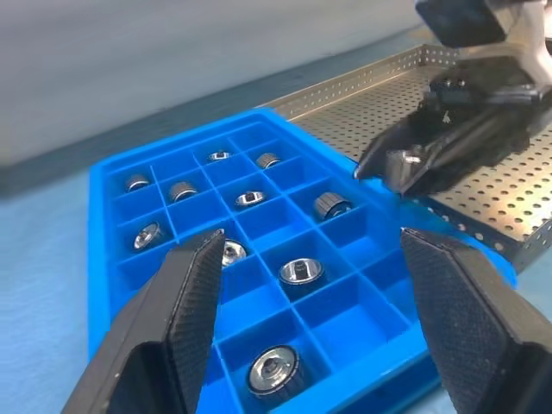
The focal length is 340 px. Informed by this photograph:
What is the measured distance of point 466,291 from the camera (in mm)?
71

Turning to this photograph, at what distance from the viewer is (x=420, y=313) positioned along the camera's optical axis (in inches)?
3.65

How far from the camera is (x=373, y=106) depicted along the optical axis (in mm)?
549

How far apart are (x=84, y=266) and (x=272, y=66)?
22.71 inches

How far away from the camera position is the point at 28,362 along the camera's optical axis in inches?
9.96

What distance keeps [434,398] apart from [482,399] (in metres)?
0.14

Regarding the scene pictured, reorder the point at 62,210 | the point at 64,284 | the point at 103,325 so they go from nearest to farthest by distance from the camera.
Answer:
the point at 103,325 → the point at 64,284 → the point at 62,210

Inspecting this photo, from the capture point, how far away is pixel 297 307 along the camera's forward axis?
0.22 metres

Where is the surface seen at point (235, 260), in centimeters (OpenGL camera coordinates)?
(-3.3, -4.2, -27.0)

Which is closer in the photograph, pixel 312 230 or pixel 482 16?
pixel 482 16

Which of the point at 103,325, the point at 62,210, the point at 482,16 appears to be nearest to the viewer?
the point at 482,16

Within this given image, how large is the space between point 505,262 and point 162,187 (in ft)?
1.05

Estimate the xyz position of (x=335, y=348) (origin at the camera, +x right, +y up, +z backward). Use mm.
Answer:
(37, -90, -213)

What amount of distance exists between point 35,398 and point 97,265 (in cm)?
9.7

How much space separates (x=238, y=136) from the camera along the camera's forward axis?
1.462 ft

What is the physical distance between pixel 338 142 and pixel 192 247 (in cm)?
40.7

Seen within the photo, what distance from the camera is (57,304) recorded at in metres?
0.30

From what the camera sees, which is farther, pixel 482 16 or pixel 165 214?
pixel 165 214

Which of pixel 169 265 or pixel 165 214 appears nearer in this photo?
pixel 169 265

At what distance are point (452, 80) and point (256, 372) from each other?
0.700 feet

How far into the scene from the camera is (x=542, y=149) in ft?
1.20

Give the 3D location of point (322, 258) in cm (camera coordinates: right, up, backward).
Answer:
(3.7, -4.1, -27.0)

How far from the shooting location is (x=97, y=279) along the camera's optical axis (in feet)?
0.77
